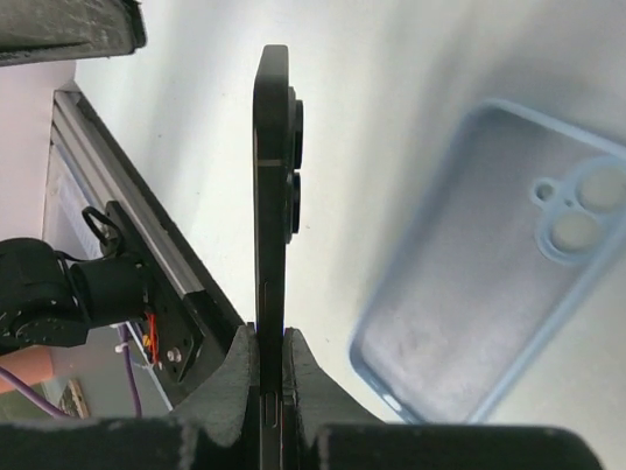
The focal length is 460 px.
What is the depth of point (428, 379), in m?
0.23
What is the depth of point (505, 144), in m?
0.18
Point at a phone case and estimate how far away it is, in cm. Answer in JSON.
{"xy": [533, 203], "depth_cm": 18.0}
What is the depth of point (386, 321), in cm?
24.5
